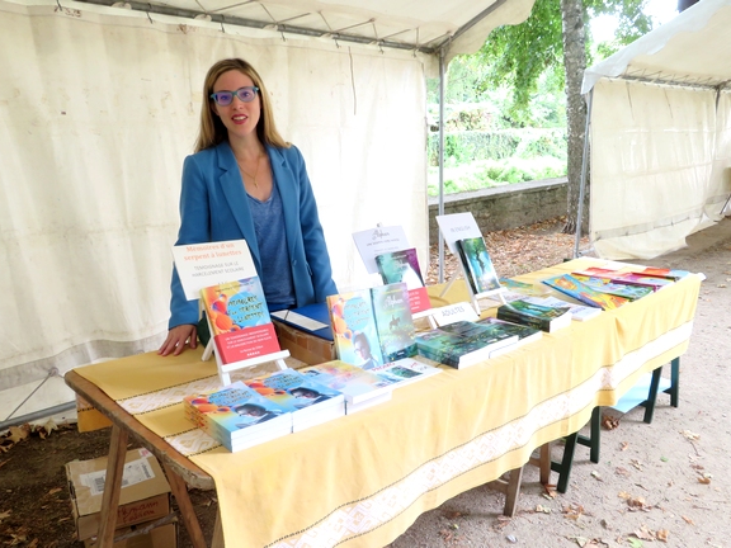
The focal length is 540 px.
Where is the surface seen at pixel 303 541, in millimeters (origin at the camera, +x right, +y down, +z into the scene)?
(-143, 620, 1255)

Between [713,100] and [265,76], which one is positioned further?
[713,100]

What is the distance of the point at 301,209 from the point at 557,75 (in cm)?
870

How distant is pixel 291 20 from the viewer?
135 inches

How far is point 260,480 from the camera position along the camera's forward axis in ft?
3.79

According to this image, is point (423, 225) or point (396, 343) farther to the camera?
point (423, 225)

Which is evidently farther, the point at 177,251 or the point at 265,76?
the point at 265,76

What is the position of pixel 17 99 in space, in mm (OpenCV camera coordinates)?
(-1736, -869, 2685)

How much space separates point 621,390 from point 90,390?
6.71 ft

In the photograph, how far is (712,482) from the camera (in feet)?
8.23

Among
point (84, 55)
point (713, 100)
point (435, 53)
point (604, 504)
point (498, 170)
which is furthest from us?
point (498, 170)

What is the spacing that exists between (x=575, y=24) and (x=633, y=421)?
18.5ft

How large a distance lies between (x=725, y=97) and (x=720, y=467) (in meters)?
8.43

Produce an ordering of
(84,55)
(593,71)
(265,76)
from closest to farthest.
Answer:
(84,55) → (265,76) → (593,71)

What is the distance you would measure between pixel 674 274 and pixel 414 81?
8.26 ft

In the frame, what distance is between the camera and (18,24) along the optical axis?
104 inches

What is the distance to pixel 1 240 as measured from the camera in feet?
8.91

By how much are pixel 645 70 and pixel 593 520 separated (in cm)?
556

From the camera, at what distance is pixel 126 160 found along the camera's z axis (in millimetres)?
3090

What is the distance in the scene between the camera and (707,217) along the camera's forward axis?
899 cm

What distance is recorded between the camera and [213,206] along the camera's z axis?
1.86m

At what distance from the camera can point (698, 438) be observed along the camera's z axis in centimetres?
288

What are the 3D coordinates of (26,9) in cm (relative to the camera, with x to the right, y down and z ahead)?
(-168, -131, 266)
